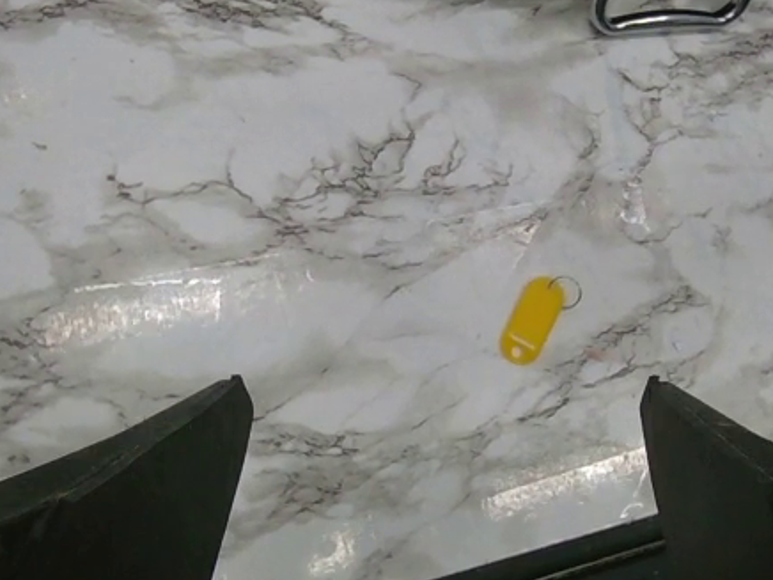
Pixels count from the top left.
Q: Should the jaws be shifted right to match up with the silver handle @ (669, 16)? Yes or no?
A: yes
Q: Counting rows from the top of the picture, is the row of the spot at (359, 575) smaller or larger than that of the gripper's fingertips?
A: larger
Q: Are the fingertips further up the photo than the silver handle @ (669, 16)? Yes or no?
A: no
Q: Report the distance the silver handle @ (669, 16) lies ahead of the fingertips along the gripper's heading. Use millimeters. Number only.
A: 304
